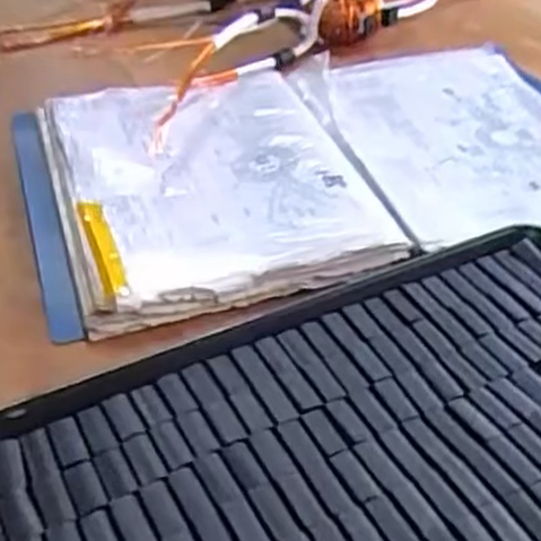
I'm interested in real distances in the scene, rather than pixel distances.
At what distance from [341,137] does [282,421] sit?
12.88 inches

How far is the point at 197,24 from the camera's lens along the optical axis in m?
0.946

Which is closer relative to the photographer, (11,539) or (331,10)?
(11,539)

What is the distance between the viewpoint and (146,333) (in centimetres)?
52.3

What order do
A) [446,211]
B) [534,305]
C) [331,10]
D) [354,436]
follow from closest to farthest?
[354,436], [534,305], [446,211], [331,10]

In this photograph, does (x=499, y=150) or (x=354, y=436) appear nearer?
(x=354, y=436)

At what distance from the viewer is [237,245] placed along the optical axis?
562 mm

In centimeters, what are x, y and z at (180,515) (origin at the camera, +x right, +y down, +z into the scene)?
(-4.3, 11.7, 39.6)

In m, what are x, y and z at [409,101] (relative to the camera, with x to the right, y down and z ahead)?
(0.126, -0.153, 0.749)

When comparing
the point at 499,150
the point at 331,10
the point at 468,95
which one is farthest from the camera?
the point at 331,10

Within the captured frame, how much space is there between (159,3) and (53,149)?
0.333 metres

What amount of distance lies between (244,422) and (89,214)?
223mm

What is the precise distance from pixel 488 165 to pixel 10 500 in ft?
1.467

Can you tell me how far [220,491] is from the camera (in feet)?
1.333

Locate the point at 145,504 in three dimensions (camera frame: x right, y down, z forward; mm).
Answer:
(-60, 113, 403)

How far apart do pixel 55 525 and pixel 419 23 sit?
2.209 ft

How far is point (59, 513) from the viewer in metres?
0.399

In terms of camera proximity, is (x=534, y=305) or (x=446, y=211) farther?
(x=446, y=211)

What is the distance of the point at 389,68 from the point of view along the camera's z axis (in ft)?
2.657

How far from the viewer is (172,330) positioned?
52.8 centimetres

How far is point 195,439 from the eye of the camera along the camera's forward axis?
43.3 centimetres

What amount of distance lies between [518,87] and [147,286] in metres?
0.437

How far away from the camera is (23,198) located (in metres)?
0.649
